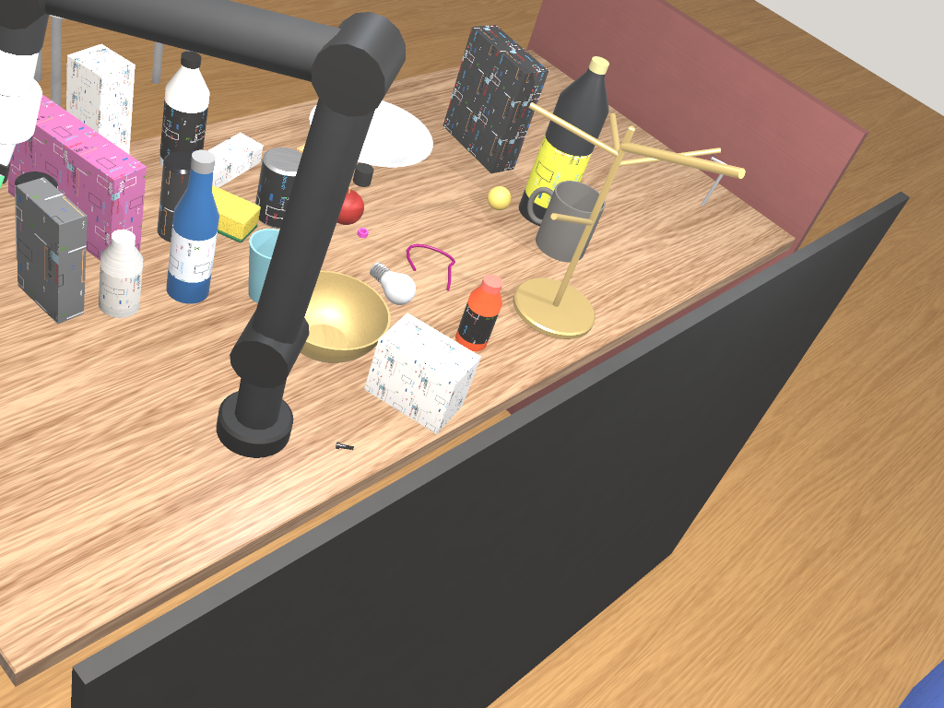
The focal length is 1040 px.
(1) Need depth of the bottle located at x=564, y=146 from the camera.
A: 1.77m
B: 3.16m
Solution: A: 1.77m
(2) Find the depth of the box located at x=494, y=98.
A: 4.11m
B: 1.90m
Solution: B: 1.90m
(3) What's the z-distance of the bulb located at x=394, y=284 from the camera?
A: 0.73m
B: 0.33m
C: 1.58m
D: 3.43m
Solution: C: 1.58m
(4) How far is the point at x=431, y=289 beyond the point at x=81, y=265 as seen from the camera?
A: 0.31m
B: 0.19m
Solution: A: 0.31m
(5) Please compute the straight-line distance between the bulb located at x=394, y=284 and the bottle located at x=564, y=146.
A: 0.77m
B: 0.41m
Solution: B: 0.41m
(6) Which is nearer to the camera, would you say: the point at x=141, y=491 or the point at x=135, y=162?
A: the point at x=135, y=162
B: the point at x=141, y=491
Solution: B: the point at x=141, y=491
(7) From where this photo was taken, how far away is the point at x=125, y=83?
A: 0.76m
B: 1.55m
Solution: B: 1.55m
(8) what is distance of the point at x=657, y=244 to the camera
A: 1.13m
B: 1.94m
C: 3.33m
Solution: B: 1.94m
